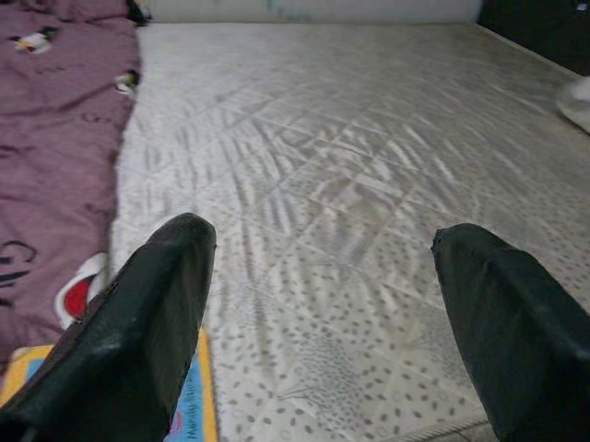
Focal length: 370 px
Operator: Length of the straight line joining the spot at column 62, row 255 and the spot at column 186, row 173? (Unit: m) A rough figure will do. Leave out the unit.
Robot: 0.25
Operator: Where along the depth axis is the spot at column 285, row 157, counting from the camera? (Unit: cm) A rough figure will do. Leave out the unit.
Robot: 71
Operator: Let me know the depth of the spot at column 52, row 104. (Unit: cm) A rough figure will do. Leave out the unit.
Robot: 72
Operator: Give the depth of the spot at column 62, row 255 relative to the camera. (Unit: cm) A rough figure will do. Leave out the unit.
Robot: 46
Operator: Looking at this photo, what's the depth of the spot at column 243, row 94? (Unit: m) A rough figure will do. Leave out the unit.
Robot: 0.89
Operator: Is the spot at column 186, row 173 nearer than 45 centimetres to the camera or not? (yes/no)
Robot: No.
